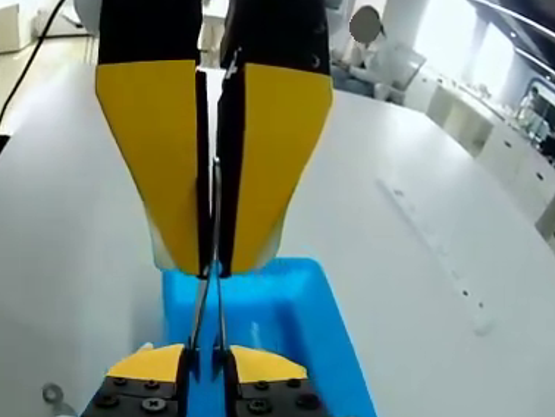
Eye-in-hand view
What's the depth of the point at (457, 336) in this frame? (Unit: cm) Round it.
30 cm
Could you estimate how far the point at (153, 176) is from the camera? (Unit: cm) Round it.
6 cm
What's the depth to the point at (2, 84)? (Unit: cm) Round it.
177 cm
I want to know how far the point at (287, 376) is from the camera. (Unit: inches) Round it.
3 in
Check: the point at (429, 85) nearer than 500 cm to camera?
yes
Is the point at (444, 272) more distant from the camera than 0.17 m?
yes
